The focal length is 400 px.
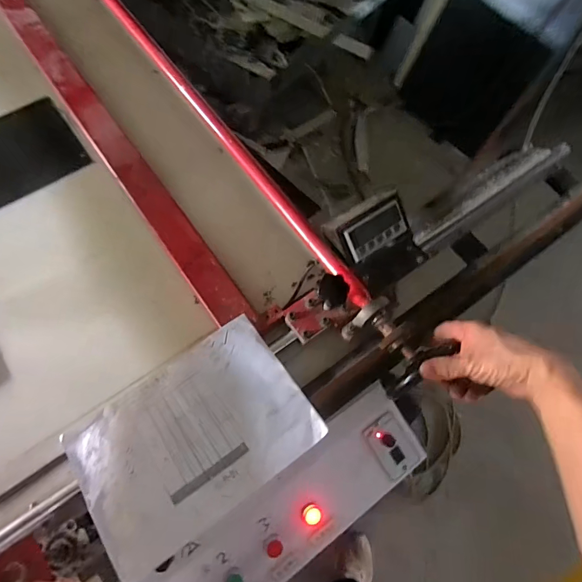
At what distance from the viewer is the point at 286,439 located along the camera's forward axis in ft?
1.686

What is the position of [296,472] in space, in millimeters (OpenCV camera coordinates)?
(10, 284, 615)

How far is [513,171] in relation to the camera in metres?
0.749

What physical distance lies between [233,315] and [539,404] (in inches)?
15.78

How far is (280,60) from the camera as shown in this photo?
1623 millimetres

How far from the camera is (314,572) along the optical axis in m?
1.240

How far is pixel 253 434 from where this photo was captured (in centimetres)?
51.9

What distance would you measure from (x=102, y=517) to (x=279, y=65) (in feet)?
5.483

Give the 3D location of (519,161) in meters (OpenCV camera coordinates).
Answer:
(0.441, -0.249, 0.762)

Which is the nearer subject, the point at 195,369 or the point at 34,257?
the point at 195,369

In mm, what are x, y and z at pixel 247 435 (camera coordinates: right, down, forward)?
(-57, 191, 520)

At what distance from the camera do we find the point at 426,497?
4.529 feet

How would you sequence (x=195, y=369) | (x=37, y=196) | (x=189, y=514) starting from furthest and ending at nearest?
(x=37, y=196), (x=195, y=369), (x=189, y=514)

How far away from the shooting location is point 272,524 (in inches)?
23.33

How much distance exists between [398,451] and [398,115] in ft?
5.862

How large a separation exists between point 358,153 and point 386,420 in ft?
4.919

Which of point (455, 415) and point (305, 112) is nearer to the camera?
point (455, 415)

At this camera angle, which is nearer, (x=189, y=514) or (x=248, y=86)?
(x=189, y=514)

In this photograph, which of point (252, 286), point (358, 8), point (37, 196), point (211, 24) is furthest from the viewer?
point (211, 24)

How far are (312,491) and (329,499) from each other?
33mm

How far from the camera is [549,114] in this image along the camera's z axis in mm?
1938

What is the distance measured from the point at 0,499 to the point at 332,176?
1.680 m

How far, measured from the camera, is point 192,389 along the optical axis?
0.549 metres
